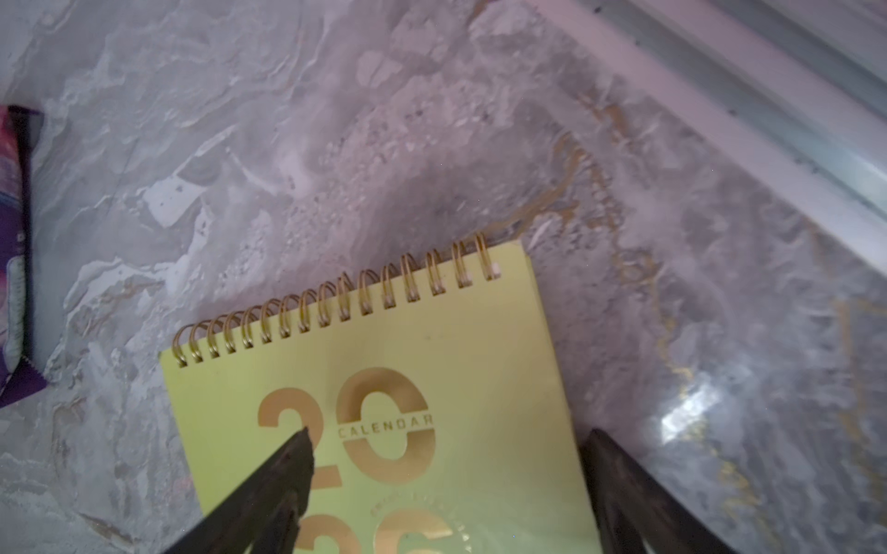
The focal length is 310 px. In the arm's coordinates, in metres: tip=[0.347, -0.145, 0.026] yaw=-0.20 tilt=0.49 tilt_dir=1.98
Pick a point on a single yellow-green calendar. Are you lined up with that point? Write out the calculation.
Single yellow-green calendar: at (384, 407)
Spot straight below the gripper: (446, 447)
Gap right in the picture ≈ -0.021 m
Gap up in the picture ≈ 0.009 m
Picture right, in the arm's axes = (cos(yaw), sin(yaw)) = (cos(-0.20), sin(-0.20)) = (0.980, -0.199)
Picture up, in the arm's axes = (-sin(yaw), cos(yaw)) = (0.199, 0.980)
Move = gap right · picture right + gap up · picture up = -0.021 · (0.980, -0.199) + 0.009 · (0.199, 0.980) = (-0.019, 0.013) m
Goal = tip + move = (0.347, -0.145) + (-0.019, 0.013) = (0.328, -0.132) m
Distance to move = √((-0.019)² + 0.013²) = 0.023 m
Lined up (within 0.02 m)? 0.023 ≥ 0.02, so no
